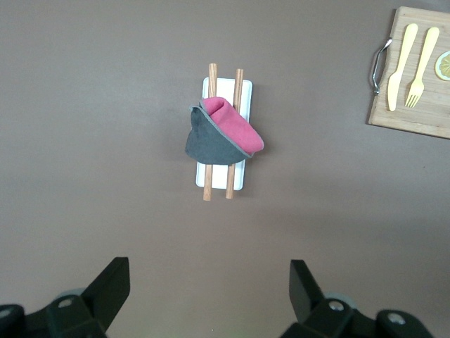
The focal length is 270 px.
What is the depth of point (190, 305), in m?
0.664
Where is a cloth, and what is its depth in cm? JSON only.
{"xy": [221, 137], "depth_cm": 46.1}
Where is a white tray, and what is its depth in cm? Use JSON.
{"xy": [226, 84], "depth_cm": 58.1}
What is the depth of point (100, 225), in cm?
64.9
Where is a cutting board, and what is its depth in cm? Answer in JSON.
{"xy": [429, 119], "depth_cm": 57.2}
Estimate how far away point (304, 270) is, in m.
0.135
